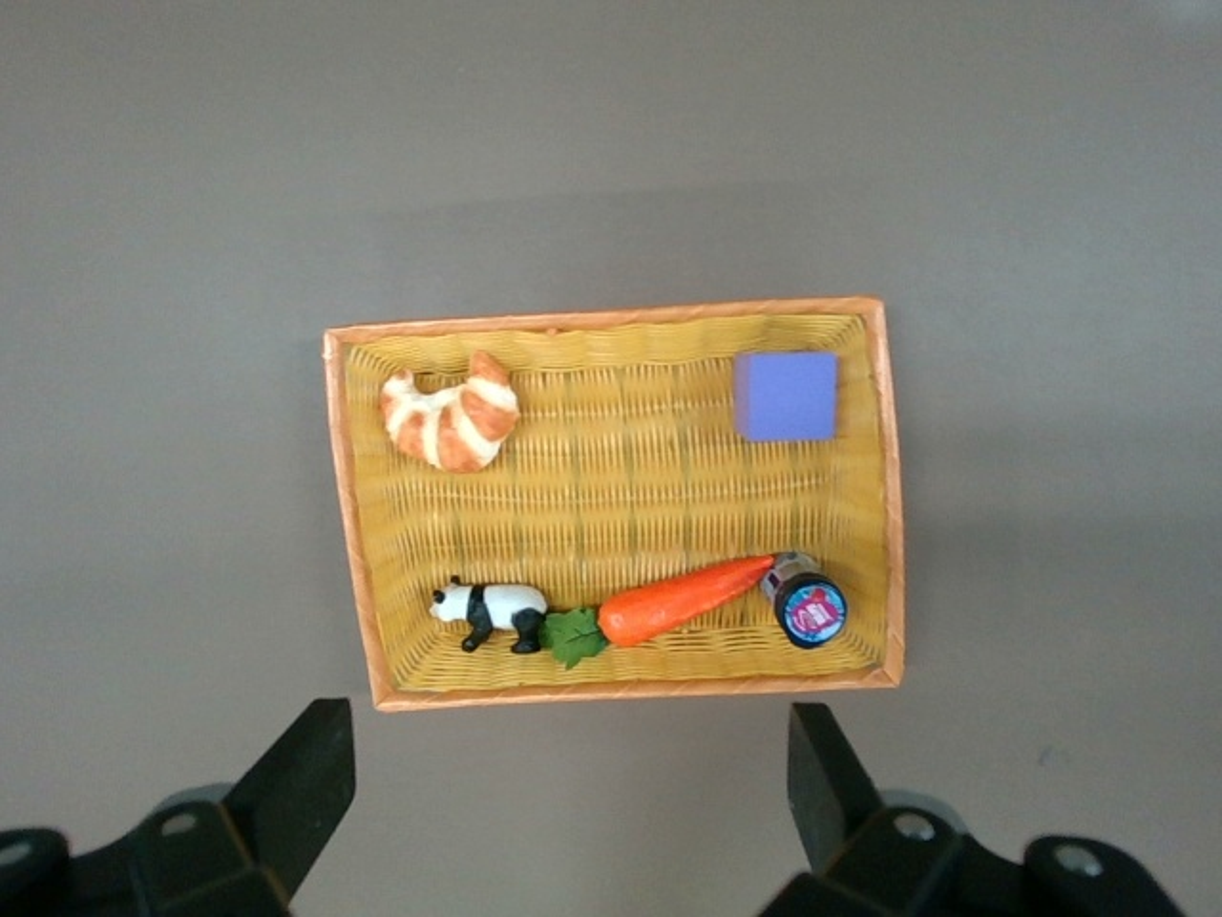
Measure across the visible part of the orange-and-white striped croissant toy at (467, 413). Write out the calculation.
Real span ~ 9.7 cm
Edge pixels: (390, 435), (517, 399)
Span in pixels = sqrt((517 - 390)**2 + (435 - 399)**2) = 132 px
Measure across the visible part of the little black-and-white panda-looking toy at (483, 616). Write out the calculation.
Real span ~ 8.7 cm
Edge pixels: (430, 609), (542, 624)
Span in pixels = sqrt((542 - 430)**2 + (624 - 609)**2) = 113 px
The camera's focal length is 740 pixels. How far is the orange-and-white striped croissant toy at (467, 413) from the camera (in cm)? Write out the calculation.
Depth = focal length * real span / span in pixels = 740 * 9.7 / 132 = 54.4 cm
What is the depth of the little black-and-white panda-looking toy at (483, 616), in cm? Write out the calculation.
Depth = focal length * real span / span in pixels = 740 * 8.7 / 113 = 57.0 cm
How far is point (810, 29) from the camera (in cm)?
55.3
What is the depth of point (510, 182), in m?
0.567
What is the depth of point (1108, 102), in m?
0.556
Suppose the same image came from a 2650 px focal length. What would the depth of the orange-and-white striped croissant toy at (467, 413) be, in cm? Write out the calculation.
Depth = focal length * real span / span in pixels = 2650 * 9.7 / 132 = 194.7 cm
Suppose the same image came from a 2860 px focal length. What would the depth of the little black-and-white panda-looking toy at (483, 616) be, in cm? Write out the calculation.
Depth = focal length * real span / span in pixels = 2860 * 8.7 / 113 = 220.2 cm
